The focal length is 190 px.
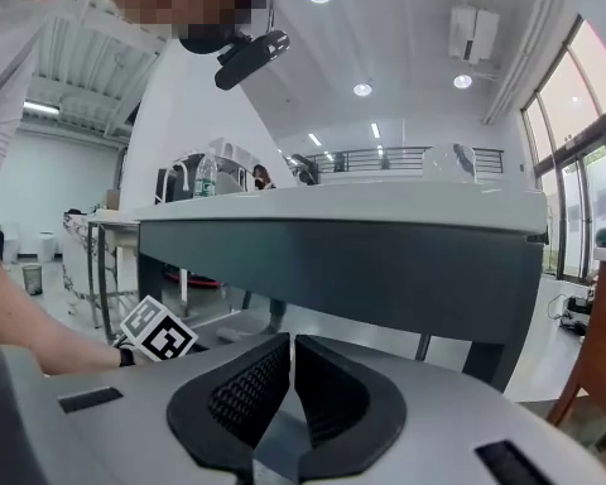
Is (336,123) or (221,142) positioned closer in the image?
(221,142)

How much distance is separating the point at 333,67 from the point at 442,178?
21.723 feet

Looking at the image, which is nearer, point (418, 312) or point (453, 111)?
point (418, 312)

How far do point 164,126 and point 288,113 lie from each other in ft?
19.479

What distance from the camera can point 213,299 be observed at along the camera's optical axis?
3.638ft

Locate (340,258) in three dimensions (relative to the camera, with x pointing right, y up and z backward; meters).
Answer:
(0.030, -0.013, -0.150)

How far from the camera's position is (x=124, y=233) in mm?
641

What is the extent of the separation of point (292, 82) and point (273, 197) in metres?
6.880

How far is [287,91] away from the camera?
5.205 meters

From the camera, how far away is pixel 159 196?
1.404m

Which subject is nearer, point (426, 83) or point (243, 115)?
point (243, 115)

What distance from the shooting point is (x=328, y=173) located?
20.240 feet

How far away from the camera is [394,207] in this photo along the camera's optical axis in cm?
13.0

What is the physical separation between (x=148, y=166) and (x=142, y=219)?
4.158 ft

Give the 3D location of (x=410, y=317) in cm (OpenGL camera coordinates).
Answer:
(7.8, -5.4, -12.4)

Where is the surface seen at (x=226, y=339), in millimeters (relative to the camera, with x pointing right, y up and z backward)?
(-215, -277, -486)

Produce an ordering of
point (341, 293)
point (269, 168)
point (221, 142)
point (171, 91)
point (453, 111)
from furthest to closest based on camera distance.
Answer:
point (453, 111), point (269, 168), point (221, 142), point (171, 91), point (341, 293)

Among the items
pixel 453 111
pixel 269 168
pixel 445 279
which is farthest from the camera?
pixel 453 111

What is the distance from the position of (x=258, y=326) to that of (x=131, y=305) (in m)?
0.952

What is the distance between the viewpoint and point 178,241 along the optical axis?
27.5cm

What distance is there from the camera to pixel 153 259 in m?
0.419

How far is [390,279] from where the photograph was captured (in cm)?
13.1

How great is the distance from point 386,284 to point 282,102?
23.748 ft
